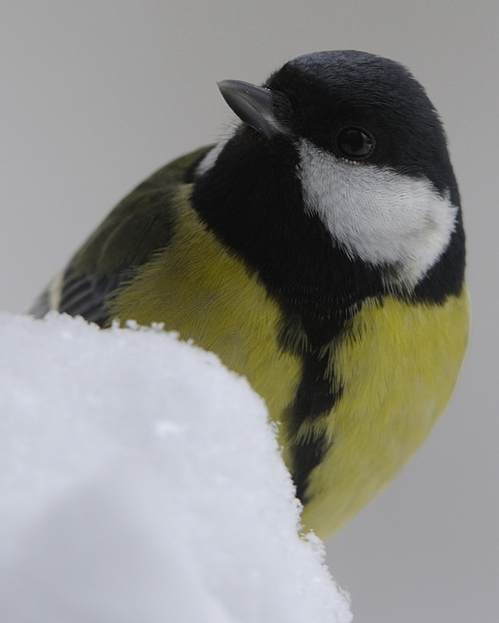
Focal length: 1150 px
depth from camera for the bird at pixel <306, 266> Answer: Around 162 millimeters.
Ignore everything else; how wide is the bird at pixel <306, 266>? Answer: Around 63 millimeters.
